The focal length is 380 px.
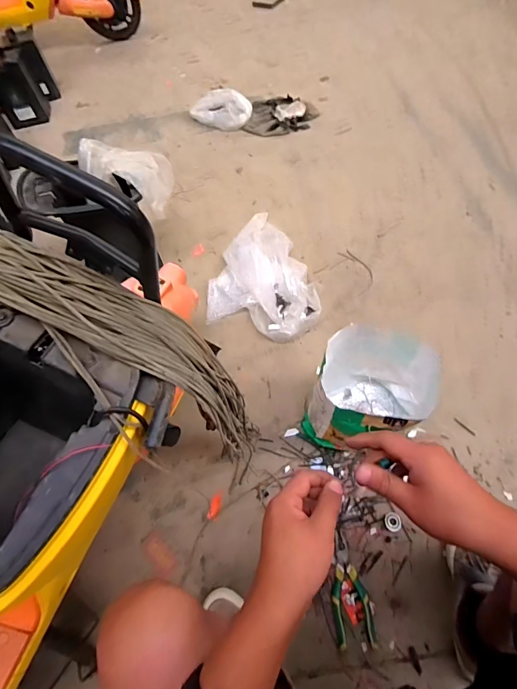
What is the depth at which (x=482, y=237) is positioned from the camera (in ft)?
4.033

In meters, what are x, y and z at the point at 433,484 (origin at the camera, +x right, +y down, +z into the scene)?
(0.158, 0.127, 0.342)

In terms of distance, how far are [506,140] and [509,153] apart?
0.274 feet

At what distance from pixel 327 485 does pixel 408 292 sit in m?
0.877

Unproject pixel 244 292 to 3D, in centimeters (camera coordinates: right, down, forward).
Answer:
(-4.2, -15.5, 113.3)

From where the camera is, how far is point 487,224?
49.55 inches

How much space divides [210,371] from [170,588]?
9.64 inches

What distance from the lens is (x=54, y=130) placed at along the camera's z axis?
1.884 metres

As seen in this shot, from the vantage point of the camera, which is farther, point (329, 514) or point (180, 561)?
point (180, 561)

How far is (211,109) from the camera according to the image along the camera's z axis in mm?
1739

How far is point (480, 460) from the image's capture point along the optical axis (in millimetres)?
872

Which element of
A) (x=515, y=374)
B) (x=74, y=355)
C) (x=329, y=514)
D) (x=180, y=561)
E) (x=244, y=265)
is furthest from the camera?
(x=244, y=265)

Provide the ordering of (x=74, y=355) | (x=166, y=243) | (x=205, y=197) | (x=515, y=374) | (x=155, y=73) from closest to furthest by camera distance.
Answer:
(x=74, y=355) → (x=515, y=374) → (x=166, y=243) → (x=205, y=197) → (x=155, y=73)

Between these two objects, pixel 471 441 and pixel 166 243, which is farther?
pixel 166 243

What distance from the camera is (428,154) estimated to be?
1496mm

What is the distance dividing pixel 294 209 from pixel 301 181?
0.536 feet

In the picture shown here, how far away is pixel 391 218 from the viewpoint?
1298 mm

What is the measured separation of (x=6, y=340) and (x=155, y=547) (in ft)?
2.026

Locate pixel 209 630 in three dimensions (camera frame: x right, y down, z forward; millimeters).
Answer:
(-50, 290, 382)

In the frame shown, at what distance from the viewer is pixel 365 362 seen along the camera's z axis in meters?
0.891

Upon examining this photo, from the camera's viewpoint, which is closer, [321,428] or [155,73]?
[321,428]

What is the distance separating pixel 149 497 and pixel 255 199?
108.8 cm

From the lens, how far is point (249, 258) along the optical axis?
1.162 meters
